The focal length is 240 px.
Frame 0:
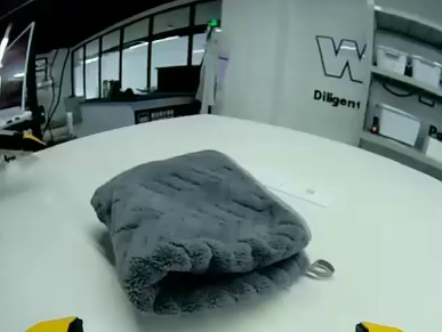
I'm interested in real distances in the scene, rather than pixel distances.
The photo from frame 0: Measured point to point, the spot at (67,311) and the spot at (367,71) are 207 cm apart.
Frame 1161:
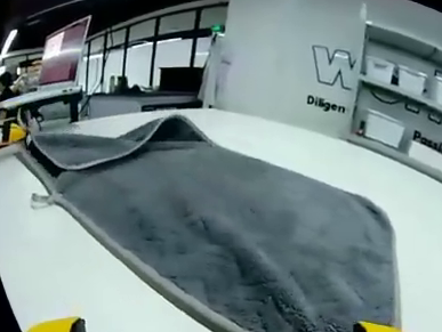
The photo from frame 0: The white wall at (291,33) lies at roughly 232 cm from the camera.
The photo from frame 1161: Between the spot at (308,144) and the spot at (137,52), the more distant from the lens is the spot at (137,52).
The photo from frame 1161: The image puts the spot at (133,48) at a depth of 466 cm.
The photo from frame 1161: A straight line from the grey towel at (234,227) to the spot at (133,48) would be 555 cm long.
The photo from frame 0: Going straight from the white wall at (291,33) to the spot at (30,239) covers 282 cm.
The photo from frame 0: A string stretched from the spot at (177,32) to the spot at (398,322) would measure 446 cm.
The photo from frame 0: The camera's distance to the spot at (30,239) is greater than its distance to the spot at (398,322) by 8 cm.
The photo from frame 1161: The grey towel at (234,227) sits 23 cm from the camera.
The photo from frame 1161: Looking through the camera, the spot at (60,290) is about 13 cm away.
